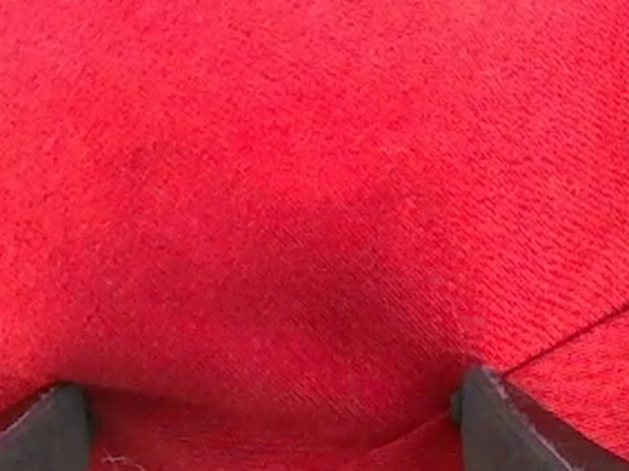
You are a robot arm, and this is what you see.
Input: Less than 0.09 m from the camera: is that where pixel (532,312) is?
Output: no
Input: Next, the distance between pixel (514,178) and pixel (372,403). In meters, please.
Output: 0.04 m
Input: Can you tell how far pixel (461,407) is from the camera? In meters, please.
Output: 0.14 m
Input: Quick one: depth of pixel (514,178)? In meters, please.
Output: 0.13 m
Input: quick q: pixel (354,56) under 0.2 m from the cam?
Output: yes
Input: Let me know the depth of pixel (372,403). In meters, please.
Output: 0.14 m
